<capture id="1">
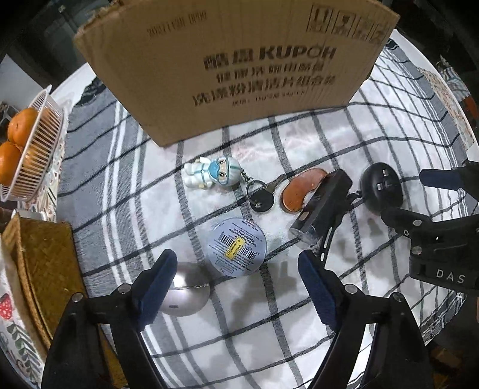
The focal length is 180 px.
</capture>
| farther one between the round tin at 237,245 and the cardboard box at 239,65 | the round tin |
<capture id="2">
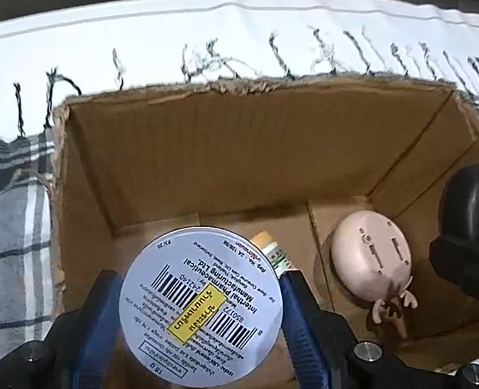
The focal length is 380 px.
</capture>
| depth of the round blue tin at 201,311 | 4.0 inches |
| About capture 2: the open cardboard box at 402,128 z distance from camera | 9.2 inches |
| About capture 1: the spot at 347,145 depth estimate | 6.8 inches |
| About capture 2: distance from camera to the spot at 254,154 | 8.9 inches |
